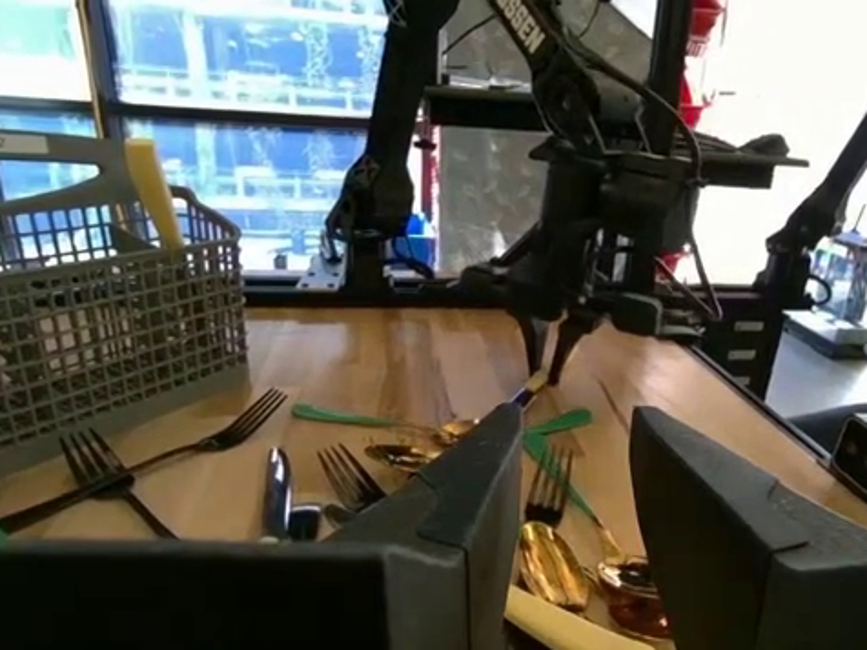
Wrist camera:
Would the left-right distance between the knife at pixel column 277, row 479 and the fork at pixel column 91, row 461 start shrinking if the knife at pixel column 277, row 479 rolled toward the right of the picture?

no

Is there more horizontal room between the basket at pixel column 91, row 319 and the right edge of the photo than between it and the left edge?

yes

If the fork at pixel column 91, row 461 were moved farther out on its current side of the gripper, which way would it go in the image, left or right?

left

